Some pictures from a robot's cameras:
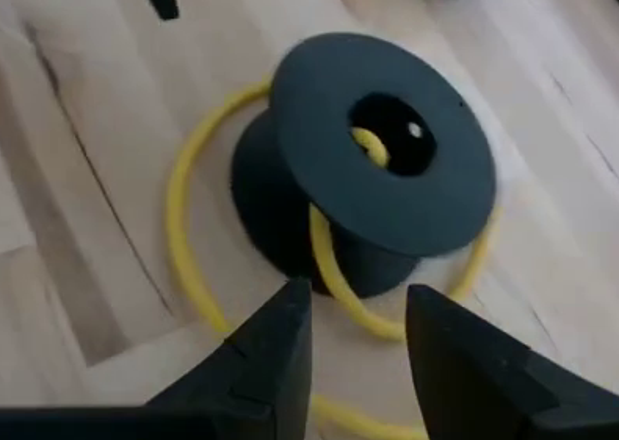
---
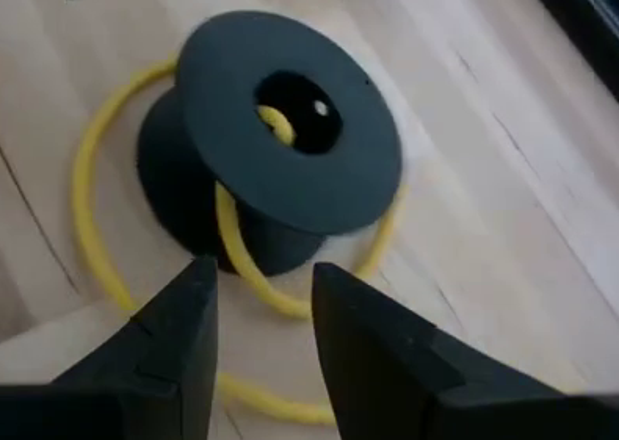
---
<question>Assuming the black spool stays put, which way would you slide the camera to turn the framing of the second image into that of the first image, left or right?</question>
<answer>left</answer>
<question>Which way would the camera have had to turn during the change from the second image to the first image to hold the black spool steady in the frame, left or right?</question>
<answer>right</answer>
